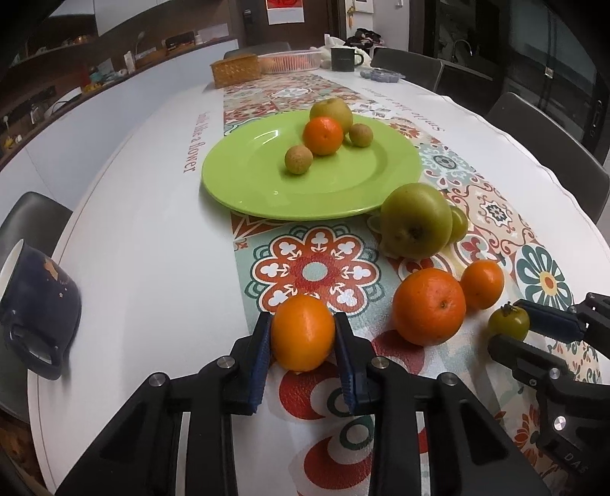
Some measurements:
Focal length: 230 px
Q1. Scanning the image like a line of Arabic text, which would you come to first, the small orange at (302, 333) or the green apple?
Options: the small orange | the green apple
A1. the green apple

Q2. Nudge the small orange at (302, 333) a little leftward in the picture: are the green apple and the small orange at (302, 333) then closer together or further apart?
Options: closer together | further apart
A2. further apart

